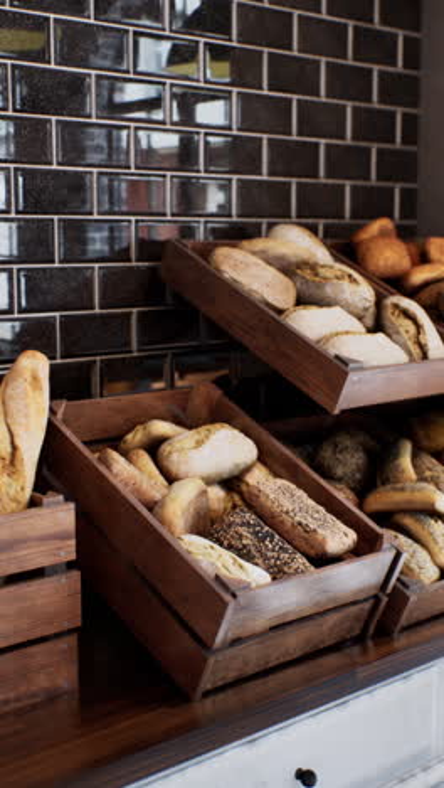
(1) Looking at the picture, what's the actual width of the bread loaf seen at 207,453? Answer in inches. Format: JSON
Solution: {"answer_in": 3.5}
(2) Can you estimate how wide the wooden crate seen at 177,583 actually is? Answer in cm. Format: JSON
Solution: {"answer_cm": 34.3}
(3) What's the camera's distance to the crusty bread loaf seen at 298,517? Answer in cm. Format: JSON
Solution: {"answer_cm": 212.9}
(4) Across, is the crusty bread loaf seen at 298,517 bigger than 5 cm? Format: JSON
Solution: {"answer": true}
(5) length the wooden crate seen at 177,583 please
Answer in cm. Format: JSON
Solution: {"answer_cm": 51.4}
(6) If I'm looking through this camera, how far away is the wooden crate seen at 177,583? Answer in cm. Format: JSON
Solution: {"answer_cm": 197.3}
